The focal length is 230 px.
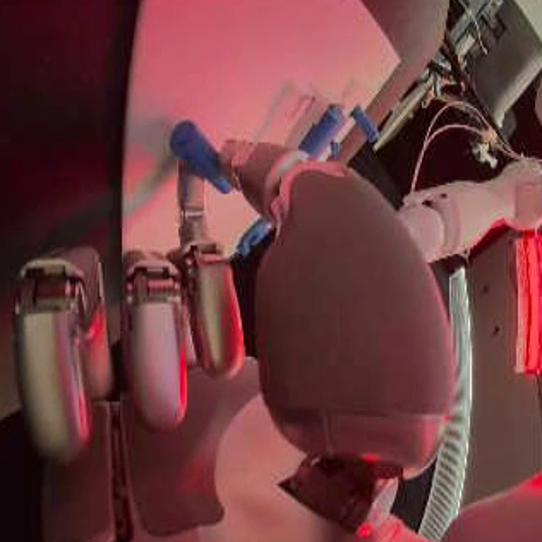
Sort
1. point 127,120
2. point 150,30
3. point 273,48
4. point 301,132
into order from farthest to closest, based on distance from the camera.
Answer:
point 301,132, point 273,48, point 127,120, point 150,30

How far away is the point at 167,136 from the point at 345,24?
0.463 ft

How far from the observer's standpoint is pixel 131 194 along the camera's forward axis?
0.351 feet

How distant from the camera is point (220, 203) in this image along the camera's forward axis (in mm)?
208

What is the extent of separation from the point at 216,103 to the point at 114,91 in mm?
56

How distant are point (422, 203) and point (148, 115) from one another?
1.544ft

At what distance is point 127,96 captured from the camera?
0.067 m

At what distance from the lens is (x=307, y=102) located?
0.144 meters

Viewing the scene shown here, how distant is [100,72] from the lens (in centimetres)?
5.3

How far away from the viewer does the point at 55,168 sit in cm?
6.4

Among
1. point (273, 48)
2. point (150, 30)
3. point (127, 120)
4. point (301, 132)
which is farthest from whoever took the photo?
point (301, 132)

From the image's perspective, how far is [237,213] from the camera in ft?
0.885

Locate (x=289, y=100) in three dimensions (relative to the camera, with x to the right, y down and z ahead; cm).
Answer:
(1.5, -9.5, 14.3)

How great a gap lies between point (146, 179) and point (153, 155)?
0.014m

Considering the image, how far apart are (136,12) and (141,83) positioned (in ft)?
0.075

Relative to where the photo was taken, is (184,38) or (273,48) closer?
(184,38)

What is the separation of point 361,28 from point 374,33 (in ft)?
0.121

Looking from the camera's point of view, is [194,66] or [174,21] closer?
[174,21]

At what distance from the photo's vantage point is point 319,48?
12.7 centimetres

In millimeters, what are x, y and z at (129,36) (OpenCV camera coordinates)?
(-47, -63, 51)

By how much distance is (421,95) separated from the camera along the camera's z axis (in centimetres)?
131.1

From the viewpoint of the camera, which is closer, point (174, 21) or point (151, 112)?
point (174, 21)

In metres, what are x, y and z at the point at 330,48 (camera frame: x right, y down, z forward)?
(0.048, -0.127, 0.135)
